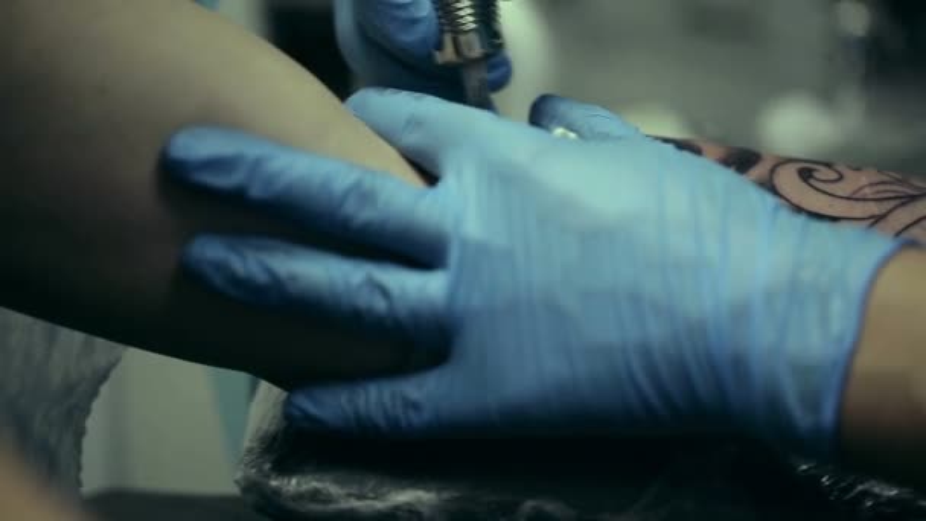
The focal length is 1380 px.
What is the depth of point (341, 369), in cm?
44.1
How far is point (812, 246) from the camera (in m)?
0.407
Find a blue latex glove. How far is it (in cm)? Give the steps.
Position in the image: (550, 281)
Opposite edges: (172, 165), (855, 335)
Apparent size = √((855 - 172)² + (335 - 165)²) = 704 px
True size ≈ 21.5 cm
Depth = focal length · true size / apparent size = 1380 · 21.5 / 704 = 42.1 cm
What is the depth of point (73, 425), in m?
0.575
